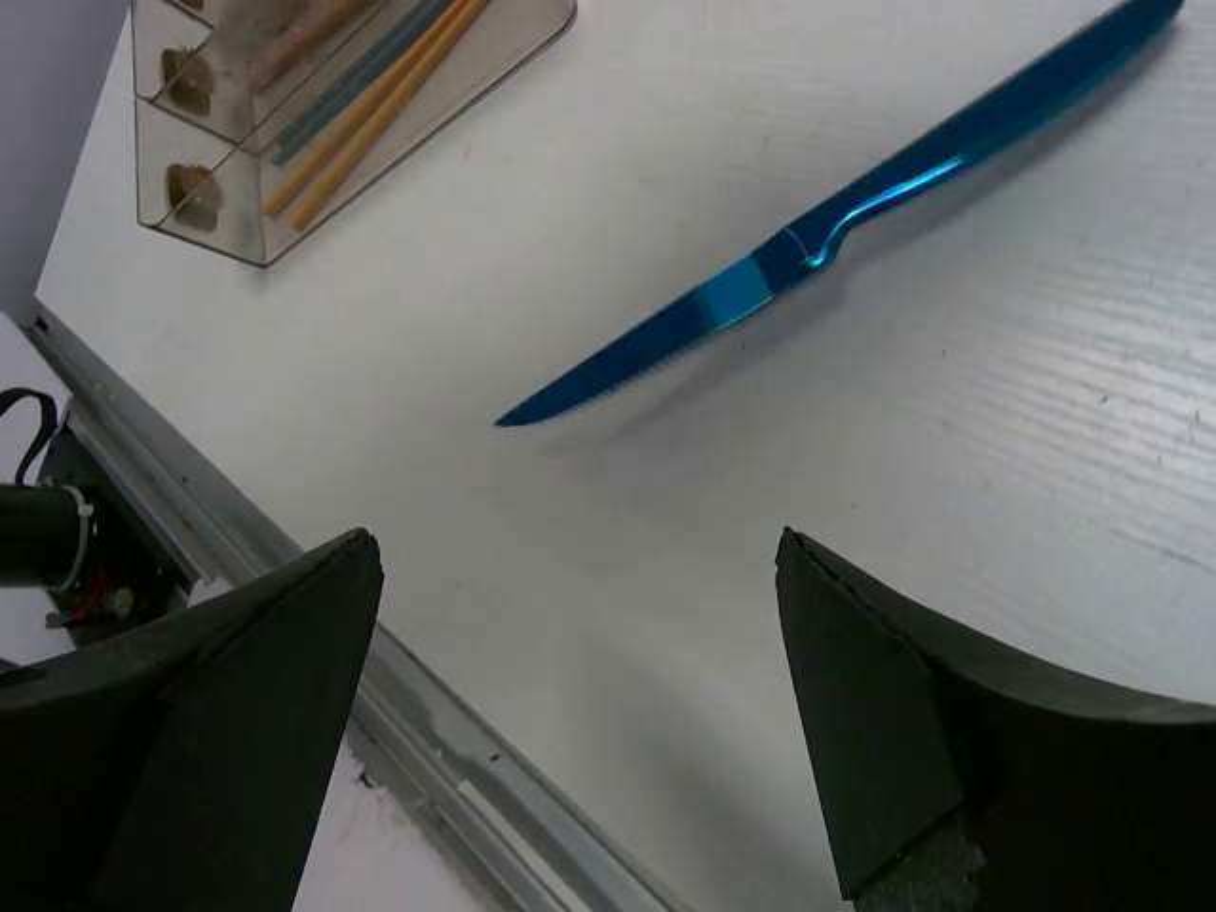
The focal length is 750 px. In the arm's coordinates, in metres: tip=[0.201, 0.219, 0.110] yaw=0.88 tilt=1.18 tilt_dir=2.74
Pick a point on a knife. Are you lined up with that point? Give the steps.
Knife: pixel (836, 219)
Where the gripper would land if it went straight down: (765, 575)
Error right in the picture ≈ 0.031 m
Error up in the picture ≈ 0.104 m
Picture right, in the arm's axes = (cos(yaw), sin(yaw)) = (cos(0.88), sin(0.88)) = (0.637, 0.771)
Picture up, in the arm's axes = (-sin(yaw), cos(yaw)) = (-0.771, 0.637)
Move = error right × picture right + error up × picture up = 0.031 × (0.637, 0.771) + 0.104 × (-0.771, 0.637) = (-0.060, 0.090) m
Goal = tip + move = (0.201, 0.219) + (-0.060, 0.090) = (0.141, 0.309) m
Length of the move = √((-0.060)² + 0.090²) = 0.108 m
Lined up (within 0.02 m)? 0.108 ≥ 0.02, so no
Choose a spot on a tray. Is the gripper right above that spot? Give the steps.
Tray: pixel (209, 219)
Where the gripper would land if it went straight down: (765, 575)
Error right in the picture ≈ -0.289 m
Error up in the picture ≈ 0.192 m
Picture right, in the arm's axes = (cos(yaw), sin(yaw)) = (cos(0.88), sin(0.88)) = (0.637, 0.771)
Picture up, in the arm's axes = (-sin(yaw), cos(yaw)) = (-0.771, 0.637)
Move = error right × picture right + error up × picture up = -0.289 × (0.637, 0.771) + 0.192 × (-0.771, 0.637) = (-0.332, -0.101) m
Goal = tip + move = (0.201, 0.219) + (-0.332, -0.101) = (-0.131, 0.118) m
Length of the move = √((-0.332)² + (-0.101)²) = 0.347 m
Lined up (within 0.02 m)? 0.347 ≥ 0.02, so no
